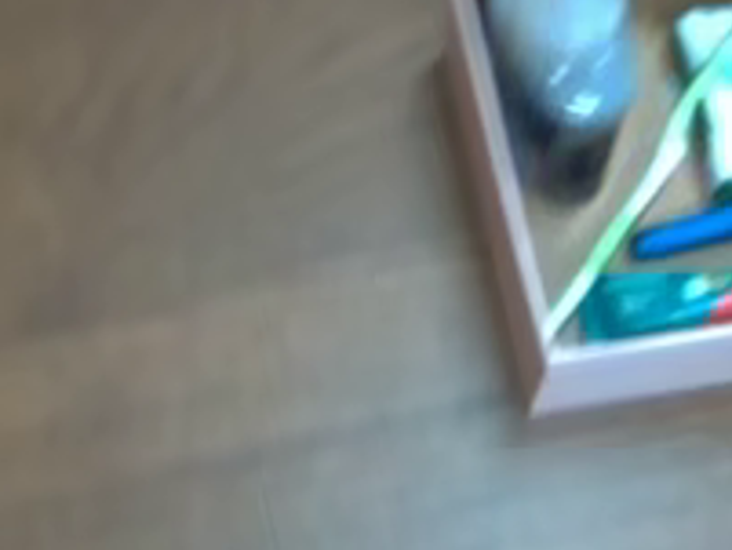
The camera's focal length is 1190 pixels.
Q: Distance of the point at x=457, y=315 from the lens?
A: 54.8 cm.
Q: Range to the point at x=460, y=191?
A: 56.5 cm.
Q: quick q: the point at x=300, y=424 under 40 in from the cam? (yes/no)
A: Yes.
